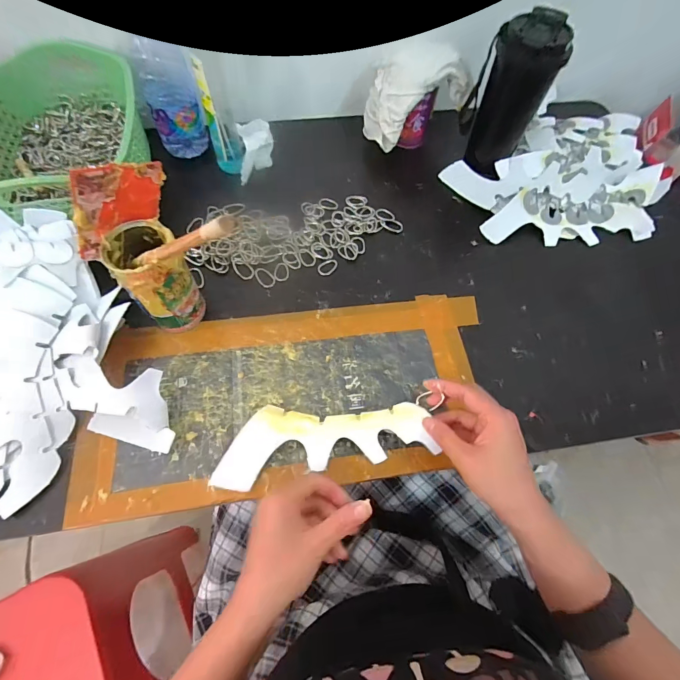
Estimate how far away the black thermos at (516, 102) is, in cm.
52.2
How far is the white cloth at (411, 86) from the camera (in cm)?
55.4
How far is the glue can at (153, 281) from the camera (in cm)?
41.0
